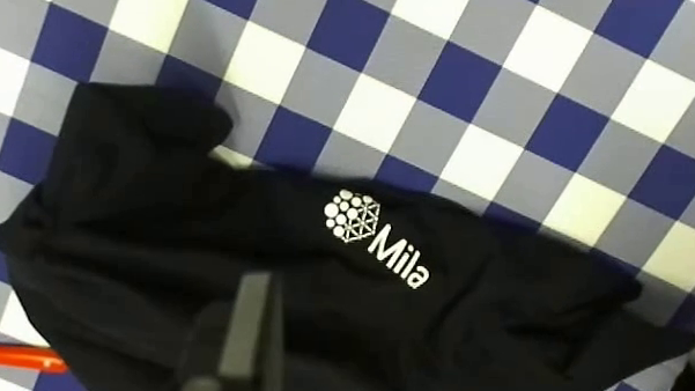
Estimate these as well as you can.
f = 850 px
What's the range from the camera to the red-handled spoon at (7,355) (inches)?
Approx. 26.0 inches.
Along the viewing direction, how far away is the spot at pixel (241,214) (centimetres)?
Approx. 57.6 centimetres.
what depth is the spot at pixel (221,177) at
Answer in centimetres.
Approx. 57.7 centimetres.
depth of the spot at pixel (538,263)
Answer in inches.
Approx. 23.7 inches.
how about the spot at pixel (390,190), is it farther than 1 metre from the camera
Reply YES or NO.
NO.
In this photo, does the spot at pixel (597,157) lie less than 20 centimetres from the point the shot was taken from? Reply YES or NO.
NO.
